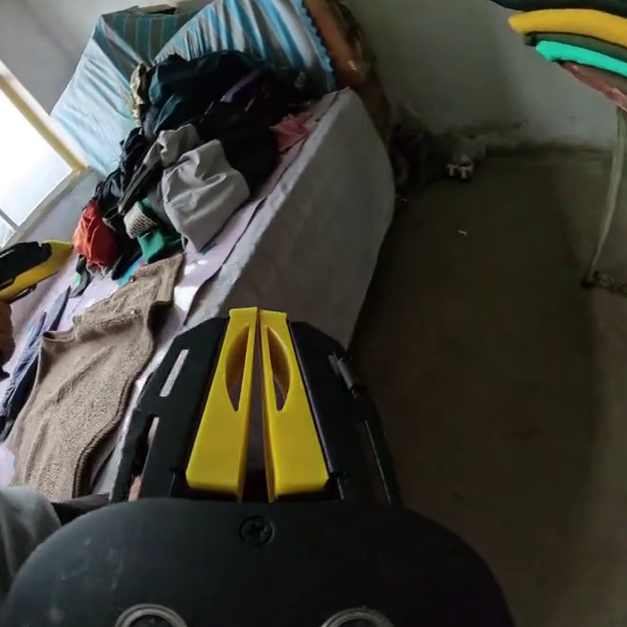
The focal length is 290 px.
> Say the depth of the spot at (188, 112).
1055 mm
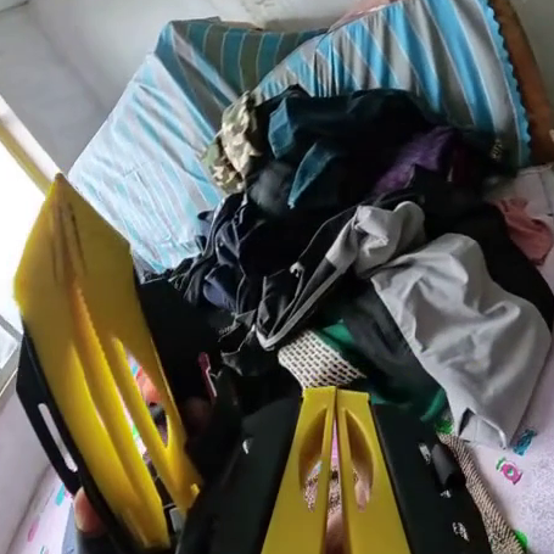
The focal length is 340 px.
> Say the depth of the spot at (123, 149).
1902 mm
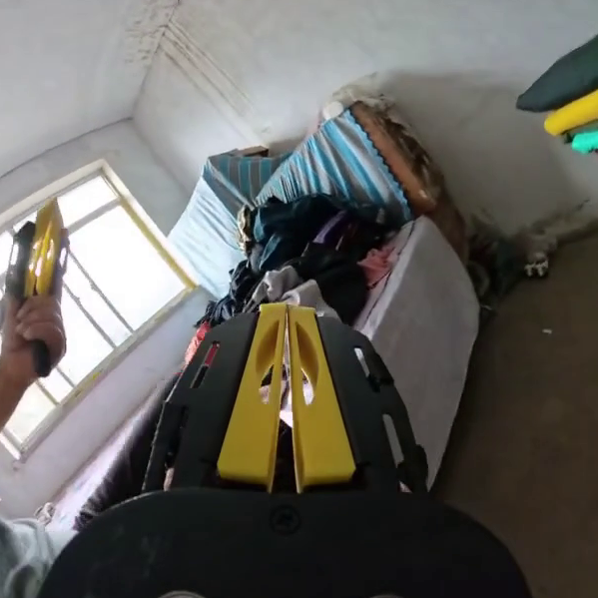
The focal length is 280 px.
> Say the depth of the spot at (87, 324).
2690 mm
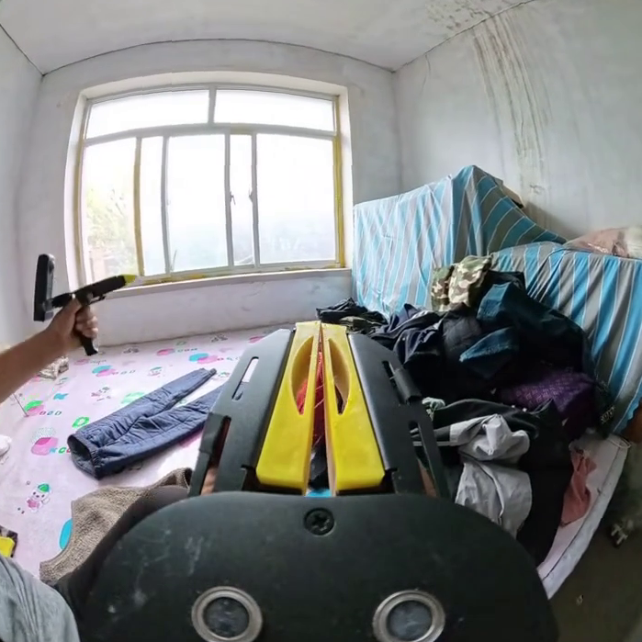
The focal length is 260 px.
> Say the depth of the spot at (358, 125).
2472 mm
